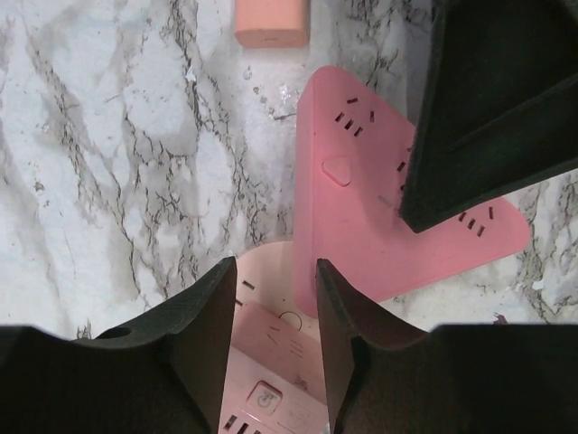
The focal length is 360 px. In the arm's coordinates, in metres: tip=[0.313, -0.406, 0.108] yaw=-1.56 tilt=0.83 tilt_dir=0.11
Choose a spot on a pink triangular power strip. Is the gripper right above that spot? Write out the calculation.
Pink triangular power strip: at (354, 140)
Going straight down, the gripper lands at: (290, 249)
Error right in the image ≈ 0.035 m
Error up in the image ≈ 0.060 m
Image right, in the arm's axes = (cos(yaw), sin(yaw)) = (cos(-1.56), sin(-1.56)) = (0.011, -1.000)
Image up, in the arm's axes = (-sin(yaw), cos(yaw)) = (1.000, 0.011)
Move = error right * image right + error up * image up = 0.035 * (0.011, -1.000) + 0.060 * (1.000, 0.011) = (0.060, -0.034) m
Target = tip + move = (0.313, -0.406) + (0.060, -0.034) = (0.373, -0.440) m
Length of the move = sqrt(0.060^2 + (-0.034)^2) = 0.069 m
Lined up (within 0.02 m)? 0.069 >= 0.02, so no
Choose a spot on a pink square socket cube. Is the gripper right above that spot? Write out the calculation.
Pink square socket cube: at (265, 23)
Going straight down, the gripper lands at: (290, 249)
Error right in the image ≈ -0.014 m
Error up in the image ≈ 0.128 m
Image right, in the arm's axes = (cos(yaw), sin(yaw)) = (cos(-1.56), sin(-1.56)) = (0.011, -1.000)
Image up, in the arm's axes = (-sin(yaw), cos(yaw)) = (1.000, 0.011)
Move = error right * image right + error up * image up = -0.014 * (0.011, -1.000) + 0.128 * (1.000, 0.011) = (0.128, 0.015) m
Target = tip + move = (0.313, -0.406) + (0.128, 0.015) = (0.441, -0.391) m
Length of the move = sqrt(0.128^2 + 0.015^2) = 0.129 m
Lined up (within 0.02 m)? 0.129 >= 0.02, so no
